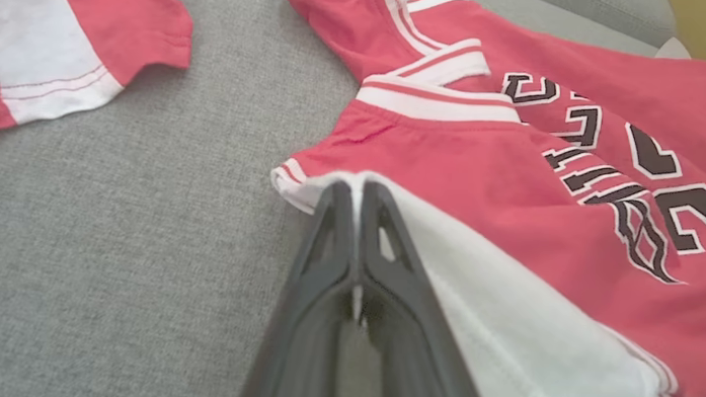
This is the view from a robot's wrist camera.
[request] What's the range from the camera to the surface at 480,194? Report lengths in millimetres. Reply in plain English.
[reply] 208 mm.
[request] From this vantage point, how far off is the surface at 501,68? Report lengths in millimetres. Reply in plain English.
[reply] Estimated at 285 mm.
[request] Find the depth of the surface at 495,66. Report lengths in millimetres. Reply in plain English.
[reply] Roughly 285 mm.
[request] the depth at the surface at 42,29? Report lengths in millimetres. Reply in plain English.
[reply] It's roughly 205 mm from the lens.
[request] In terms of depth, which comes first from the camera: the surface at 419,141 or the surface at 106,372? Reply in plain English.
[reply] It looks like the surface at 106,372 is nearer.
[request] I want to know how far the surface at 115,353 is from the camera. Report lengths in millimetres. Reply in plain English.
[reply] The camera is 165 mm from the surface at 115,353.
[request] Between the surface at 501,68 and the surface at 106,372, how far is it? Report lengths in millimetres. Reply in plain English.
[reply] Estimated: 245 mm.
